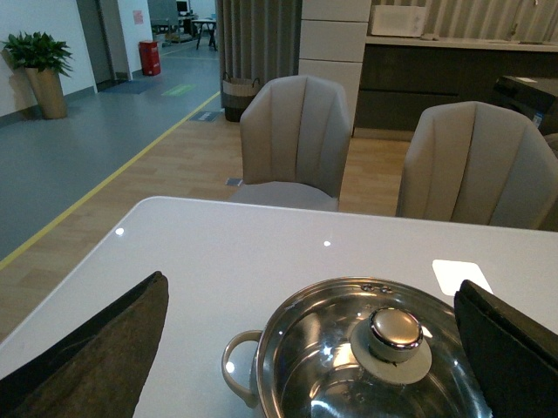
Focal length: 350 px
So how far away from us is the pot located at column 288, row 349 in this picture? The depth is 14.3 inches.
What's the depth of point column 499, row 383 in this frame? I'd say 3.2 inches.
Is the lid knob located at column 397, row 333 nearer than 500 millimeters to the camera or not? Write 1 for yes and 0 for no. 1
